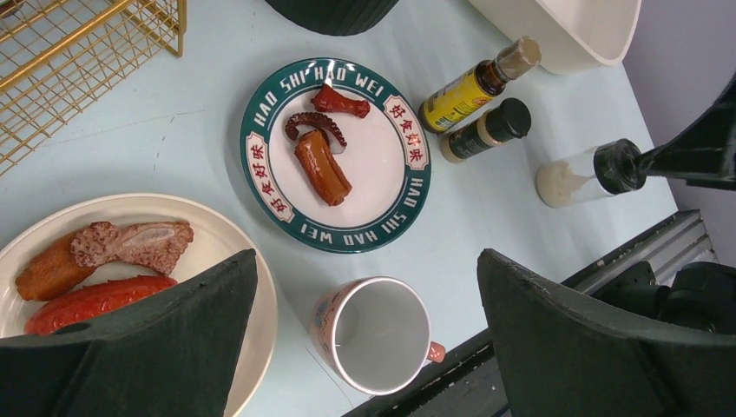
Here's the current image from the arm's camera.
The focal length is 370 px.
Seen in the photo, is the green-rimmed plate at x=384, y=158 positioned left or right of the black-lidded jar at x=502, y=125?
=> left
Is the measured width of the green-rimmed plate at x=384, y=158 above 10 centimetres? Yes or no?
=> yes
